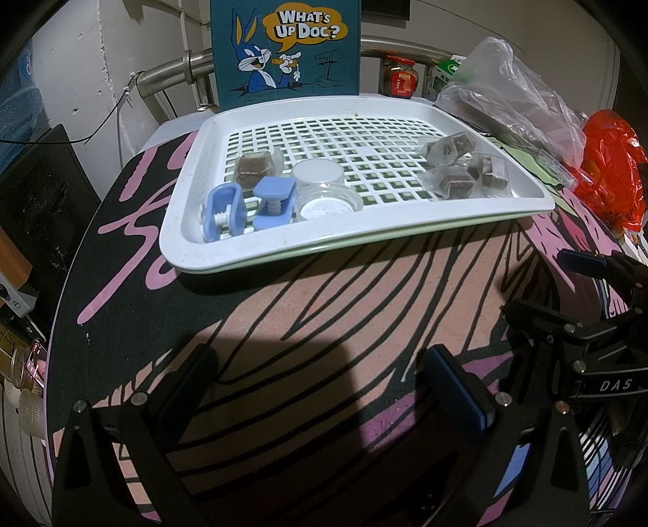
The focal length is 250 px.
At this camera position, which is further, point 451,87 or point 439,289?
point 451,87

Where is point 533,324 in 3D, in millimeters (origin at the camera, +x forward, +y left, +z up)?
(97, -116, -28)

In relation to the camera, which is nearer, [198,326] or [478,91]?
[198,326]

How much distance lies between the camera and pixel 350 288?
137mm

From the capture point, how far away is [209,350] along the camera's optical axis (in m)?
0.101

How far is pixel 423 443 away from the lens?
86 millimetres

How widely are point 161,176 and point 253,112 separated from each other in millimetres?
136

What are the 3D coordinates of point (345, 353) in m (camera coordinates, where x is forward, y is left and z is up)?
(0.115, -0.011, -0.038)

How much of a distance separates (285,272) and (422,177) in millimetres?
139

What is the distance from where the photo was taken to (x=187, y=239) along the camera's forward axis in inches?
4.53

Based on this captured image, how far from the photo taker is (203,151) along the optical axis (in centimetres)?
17.7

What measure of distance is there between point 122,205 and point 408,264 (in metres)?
0.276

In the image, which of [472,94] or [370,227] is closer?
[370,227]

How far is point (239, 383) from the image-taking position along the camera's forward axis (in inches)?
4.13

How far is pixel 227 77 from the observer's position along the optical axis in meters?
0.299

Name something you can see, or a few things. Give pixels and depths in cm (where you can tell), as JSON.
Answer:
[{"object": "clear plastic bag", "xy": [514, 93]}, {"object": "jar", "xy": [399, 75], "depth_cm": 38.6}, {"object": "red bag", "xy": [612, 166]}, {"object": "white slotted tray", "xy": [365, 231], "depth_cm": 11.1}]

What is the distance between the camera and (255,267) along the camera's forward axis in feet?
0.479

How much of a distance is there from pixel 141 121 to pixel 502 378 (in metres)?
0.620
